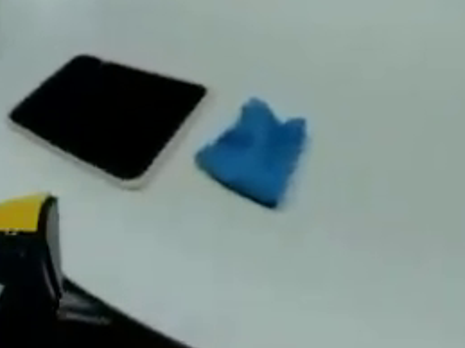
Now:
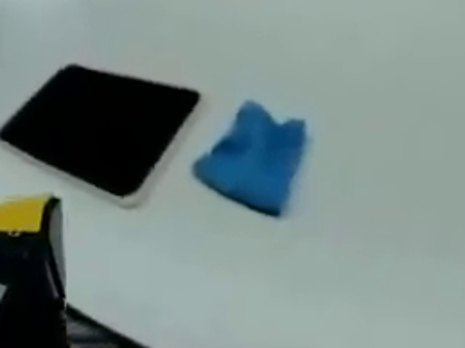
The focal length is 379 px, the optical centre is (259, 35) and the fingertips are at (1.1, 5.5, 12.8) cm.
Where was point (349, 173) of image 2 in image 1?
[346, 172]
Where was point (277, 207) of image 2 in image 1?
[276, 200]
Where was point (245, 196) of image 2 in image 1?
[245, 188]
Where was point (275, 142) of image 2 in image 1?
[277, 139]
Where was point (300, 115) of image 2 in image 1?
[302, 115]
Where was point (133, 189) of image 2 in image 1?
[138, 173]
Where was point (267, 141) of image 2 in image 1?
[269, 138]
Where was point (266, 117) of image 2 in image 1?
[269, 115]
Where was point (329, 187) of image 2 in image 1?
[326, 185]
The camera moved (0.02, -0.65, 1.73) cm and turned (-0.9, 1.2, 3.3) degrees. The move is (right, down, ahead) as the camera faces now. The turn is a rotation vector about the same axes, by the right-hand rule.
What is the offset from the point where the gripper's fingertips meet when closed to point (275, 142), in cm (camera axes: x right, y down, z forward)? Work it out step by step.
Same point in image 1: (277, 139)
Lens distortion: too large to triangulate
Depth by eye ≈ 34.0 cm
Right of the camera ≈ 1.5 cm
Down from the camera ≈ 9.8 cm
From the fingertips = (right, down, depth) − fingertips = (1.5, 9.8, 34.0) − (1.1, 5.5, 12.8) = (0.4, 4.3, 21.2) cm
Between the fingers? no
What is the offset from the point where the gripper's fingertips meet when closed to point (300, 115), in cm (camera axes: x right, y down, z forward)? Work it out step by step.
Same point in image 1: (302, 115)
Lens distortion: small
Without the rotation = (302, 115) rotated by (0.9, -1.2, -3.3) degrees = (298, 106)
Parallax in y = 106 − 115 = -9 px, too small to triangulate
Depth by eye ≈ 38.6 cm
Right of the camera ≈ 4.2 cm
Down from the camera ≈ 8.3 cm
From the fingertips = (right, down, depth) − fingertips = (4.2, 8.3, 38.6) − (1.1, 5.5, 12.8) = (3.1, 2.8, 25.8) cm
Between the fingers? no
